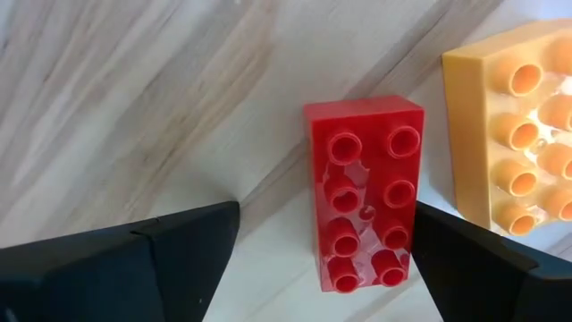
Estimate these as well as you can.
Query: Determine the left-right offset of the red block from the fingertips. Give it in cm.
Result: Something like 1.4 centimetres right.
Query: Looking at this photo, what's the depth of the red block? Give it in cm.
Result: About 9.0 centimetres.
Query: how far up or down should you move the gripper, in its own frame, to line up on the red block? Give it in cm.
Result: Roughly 1.6 centimetres up.
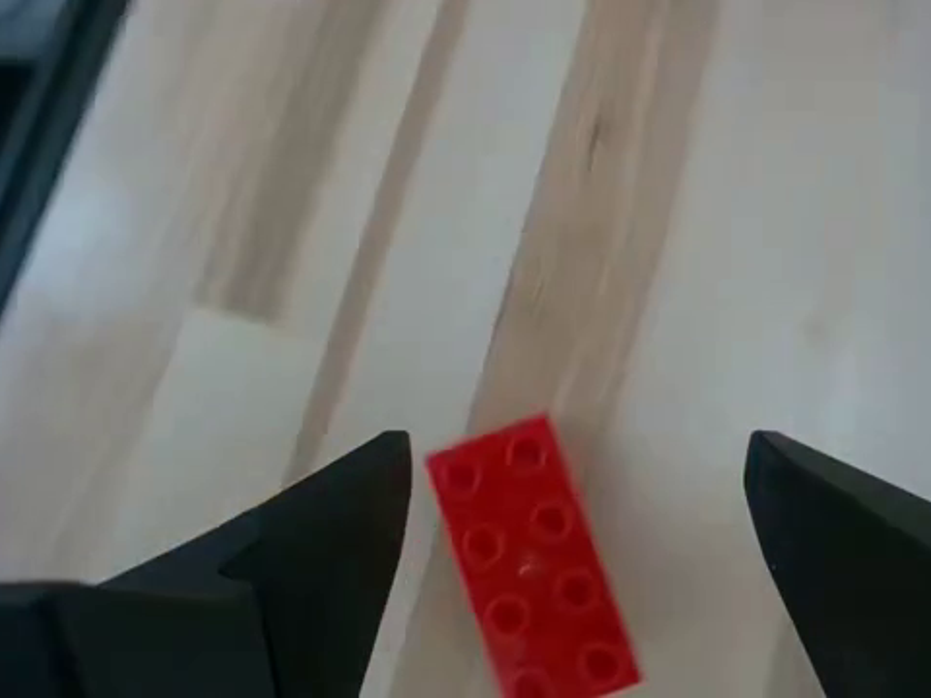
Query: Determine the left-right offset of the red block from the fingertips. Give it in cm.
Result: Something like 0.9 centimetres left.
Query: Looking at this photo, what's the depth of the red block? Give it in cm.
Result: About 13.9 centimetres.
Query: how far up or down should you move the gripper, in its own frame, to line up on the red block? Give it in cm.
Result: Roughly 3.7 centimetres down.
